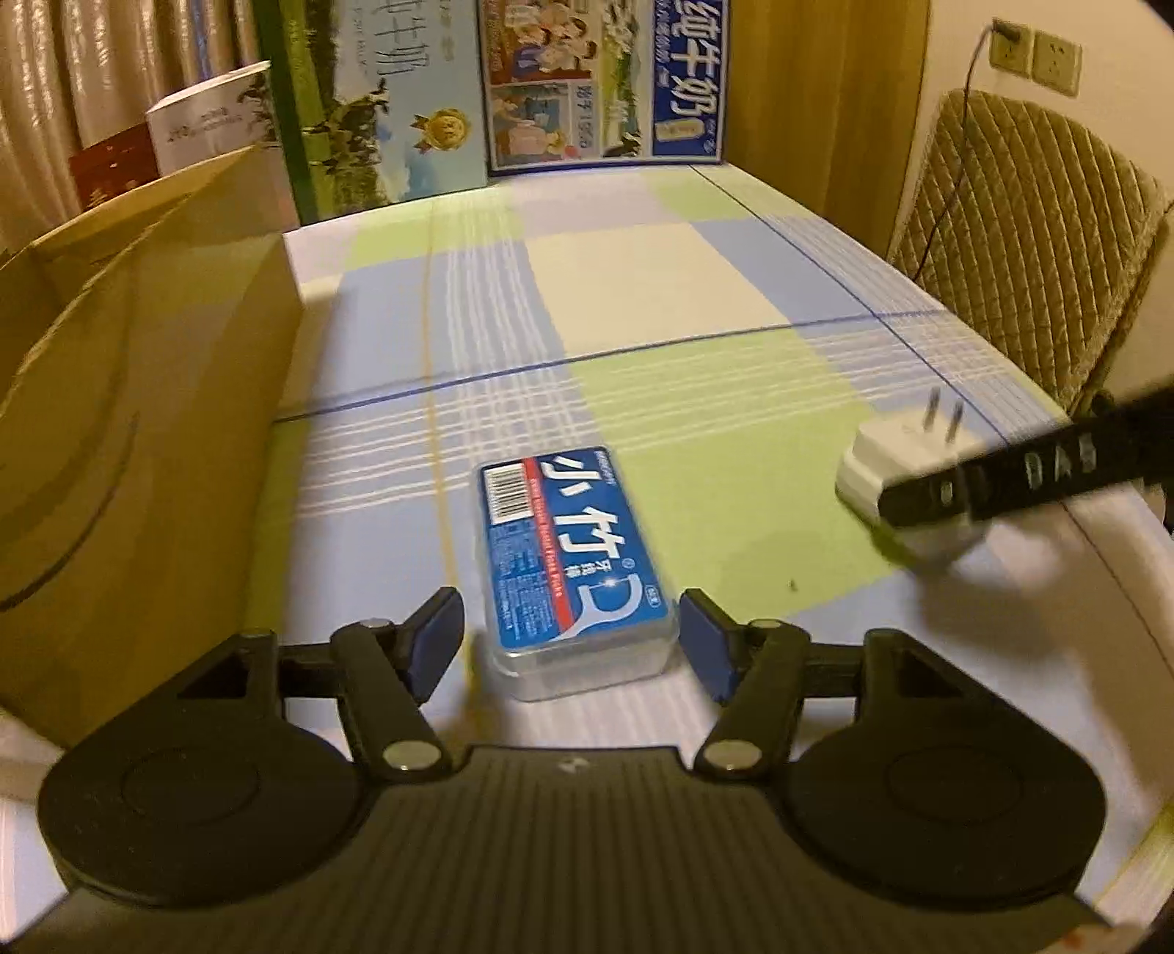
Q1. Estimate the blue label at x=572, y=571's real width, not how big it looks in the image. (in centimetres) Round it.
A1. 5

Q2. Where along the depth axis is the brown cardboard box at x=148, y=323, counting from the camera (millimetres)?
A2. 136

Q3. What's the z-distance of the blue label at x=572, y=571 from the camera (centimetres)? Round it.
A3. 15

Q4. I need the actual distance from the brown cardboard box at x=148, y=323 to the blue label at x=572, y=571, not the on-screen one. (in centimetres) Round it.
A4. 16

